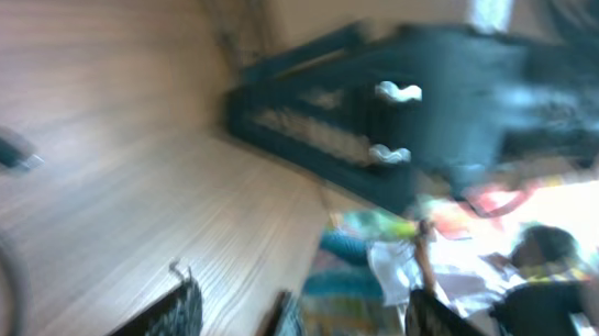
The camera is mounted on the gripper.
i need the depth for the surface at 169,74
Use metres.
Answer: 0.447 metres
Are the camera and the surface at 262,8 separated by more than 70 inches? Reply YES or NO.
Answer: NO
